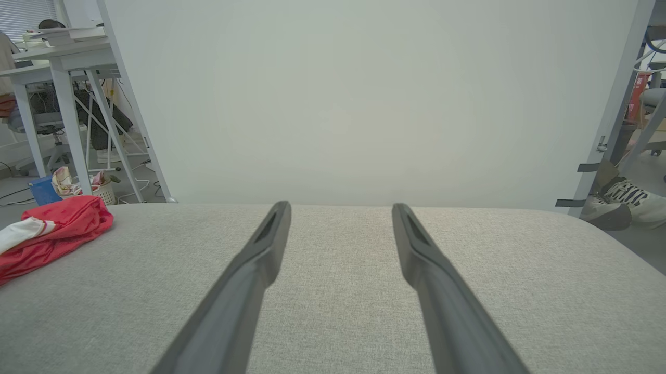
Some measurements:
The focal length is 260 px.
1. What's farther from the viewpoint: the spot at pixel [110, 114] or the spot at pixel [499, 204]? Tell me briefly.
I'd go with the spot at pixel [110, 114].
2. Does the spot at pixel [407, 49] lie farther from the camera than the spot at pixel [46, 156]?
Nope
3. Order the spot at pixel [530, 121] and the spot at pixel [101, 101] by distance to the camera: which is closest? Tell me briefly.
It looks like the spot at pixel [530, 121] is nearer.
